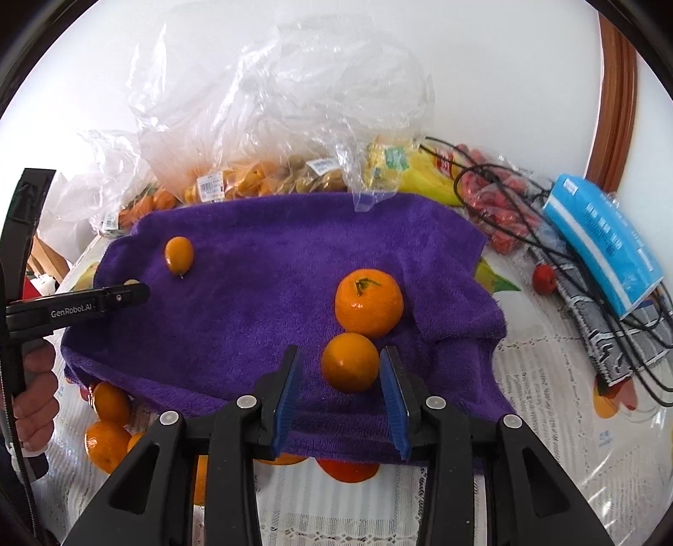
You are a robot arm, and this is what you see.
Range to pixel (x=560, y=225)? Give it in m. About 0.207 m
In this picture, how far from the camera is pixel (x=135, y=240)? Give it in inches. About 9.5 in
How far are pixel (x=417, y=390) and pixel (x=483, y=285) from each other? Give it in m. About 0.152 m
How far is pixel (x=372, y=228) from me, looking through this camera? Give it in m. About 0.246 m
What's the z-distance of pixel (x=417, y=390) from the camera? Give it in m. About 0.080 m
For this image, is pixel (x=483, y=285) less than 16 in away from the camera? Yes
